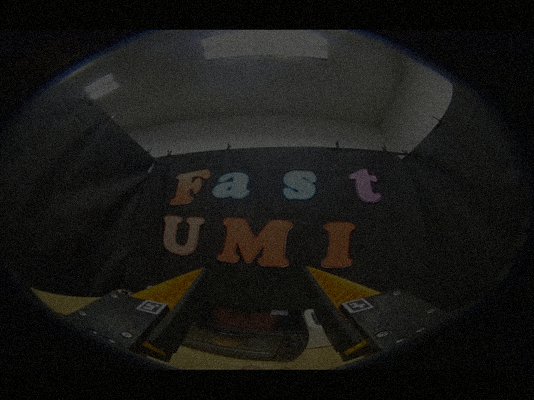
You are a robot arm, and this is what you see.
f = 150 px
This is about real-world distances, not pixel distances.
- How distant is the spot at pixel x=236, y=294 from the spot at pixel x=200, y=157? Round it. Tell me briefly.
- Somewhere around 1.02 m.
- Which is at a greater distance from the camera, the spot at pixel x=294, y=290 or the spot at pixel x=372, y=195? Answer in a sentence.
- The spot at pixel x=372, y=195 is further away.
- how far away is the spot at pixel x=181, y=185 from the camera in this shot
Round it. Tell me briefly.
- Close to 0.92 m.
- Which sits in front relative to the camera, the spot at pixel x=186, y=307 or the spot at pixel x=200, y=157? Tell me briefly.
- The spot at pixel x=186, y=307, it seems.
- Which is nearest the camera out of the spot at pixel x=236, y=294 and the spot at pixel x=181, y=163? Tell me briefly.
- Should be the spot at pixel x=236, y=294.
